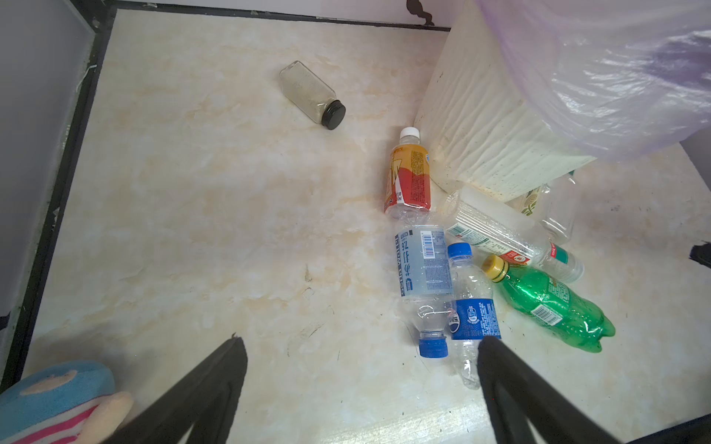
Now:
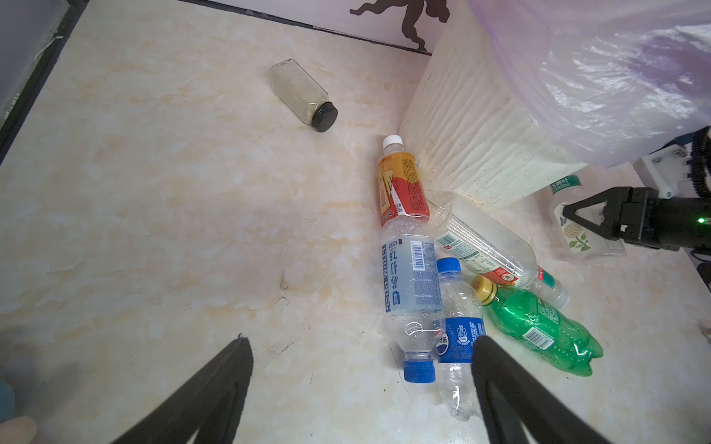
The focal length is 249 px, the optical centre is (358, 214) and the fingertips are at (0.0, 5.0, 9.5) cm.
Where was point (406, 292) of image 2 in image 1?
[418, 279]
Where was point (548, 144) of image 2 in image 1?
[562, 140]
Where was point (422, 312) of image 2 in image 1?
[433, 296]
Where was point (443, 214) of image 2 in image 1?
[453, 202]
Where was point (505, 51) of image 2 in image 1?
[515, 59]
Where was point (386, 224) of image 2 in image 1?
[390, 214]
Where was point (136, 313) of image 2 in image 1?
[190, 308]
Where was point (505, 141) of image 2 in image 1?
[520, 140]
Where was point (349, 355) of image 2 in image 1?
[370, 335]
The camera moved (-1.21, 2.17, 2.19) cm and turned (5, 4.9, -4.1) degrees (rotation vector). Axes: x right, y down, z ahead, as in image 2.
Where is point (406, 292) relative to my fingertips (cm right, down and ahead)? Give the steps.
In image 1: (418, 279)
Lens distortion: small
Corrected for the turn = (418, 279) rotated by (-5, -4.9, 4.1) degrees = (392, 305)
Shift in x = 392 - 406 = -14 px
Pixels from centre = 392 - 358 = 34 px
Depth = (focal length * move right - pixels from centre * move ahead) / shift = (249 * (-1.21) - 34 * 2.19) / (-14) = (-301.29 - 74.46) / (-14) = -375.75 / (-14) = 26.8 cm
Right of the camera: about 5.2 cm
Down from the camera: about 7.9 cm
Offset = (right, down, depth) - fingertips = (5.2, 7.9, 26.8) - (0.0, 5.0, 9.5) = (5.2, 2.9, 17.3) cm
Between the fingers? no
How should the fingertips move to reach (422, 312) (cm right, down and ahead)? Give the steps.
In image 1: (433, 296)
Lens distortion: small
Corrected for the turn = (433, 296) rotated by (-5, -4.9, 4.1) degrees = (406, 323)
Shift in x = 406 - 422 = -16 px
Pixels from centre = 406 - 358 = 48 px
Depth = (focal length * move right - pixels from centre * move ahead) / shift = (249 * (-1.21) - 48 * 2.19) / (-16) = (-301.29 - 105.12) / (-16) = -406.41 / (-16) = 25.4 cm
Right of the camera: about 6.6 cm
Down from the camera: about 9.5 cm
Offset = (right, down, depth) - fingertips = (6.6, 9.5, 25.4) - (0.0, 5.0, 9.5) = (6.6, 4.5, 15.9) cm
Between the fingers? no
